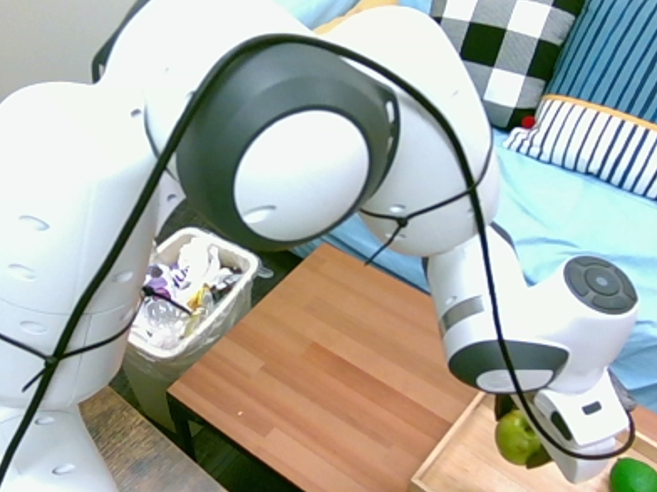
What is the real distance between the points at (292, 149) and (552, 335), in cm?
40.7
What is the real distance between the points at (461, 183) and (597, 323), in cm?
25.4
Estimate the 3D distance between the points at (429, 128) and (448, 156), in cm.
2.6
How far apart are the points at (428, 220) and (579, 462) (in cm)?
40.7
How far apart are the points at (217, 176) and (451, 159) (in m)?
0.176
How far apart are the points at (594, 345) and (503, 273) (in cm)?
10.5
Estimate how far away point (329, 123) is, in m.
0.311
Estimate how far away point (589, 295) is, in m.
0.589
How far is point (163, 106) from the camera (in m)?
0.366
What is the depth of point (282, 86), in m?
0.308
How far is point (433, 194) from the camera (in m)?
0.435
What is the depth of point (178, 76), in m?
0.353
